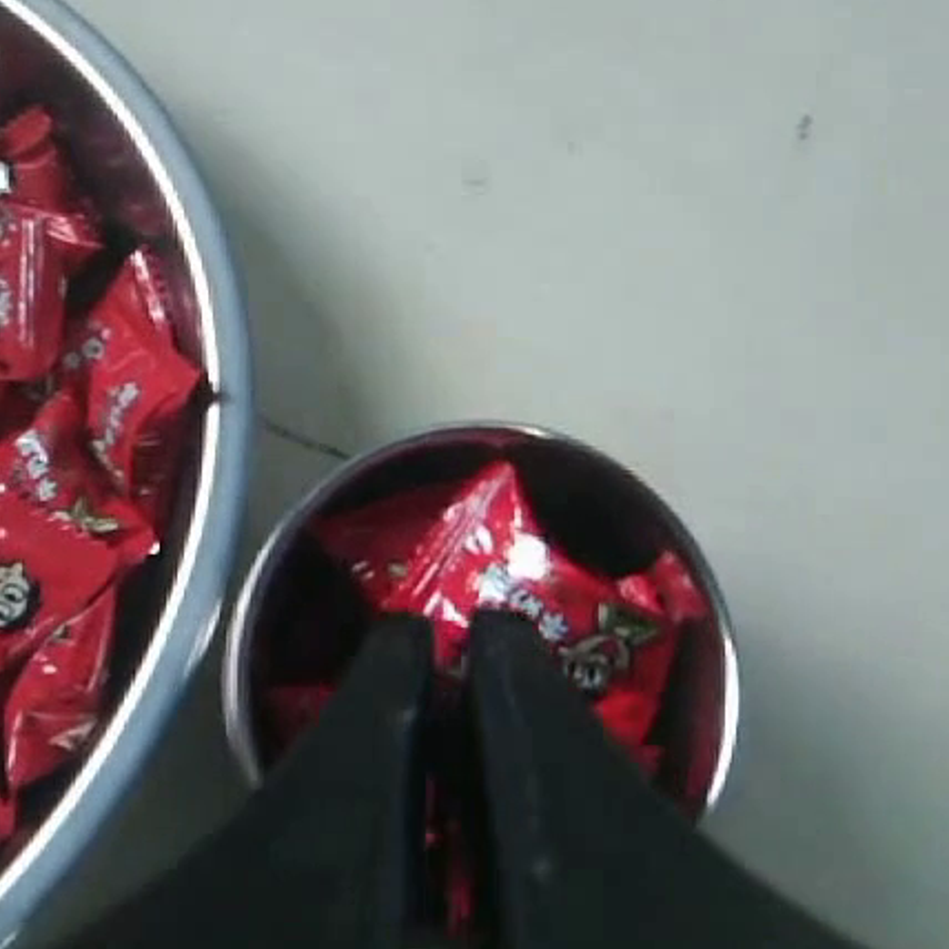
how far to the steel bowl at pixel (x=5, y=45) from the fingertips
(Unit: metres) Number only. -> 0.171
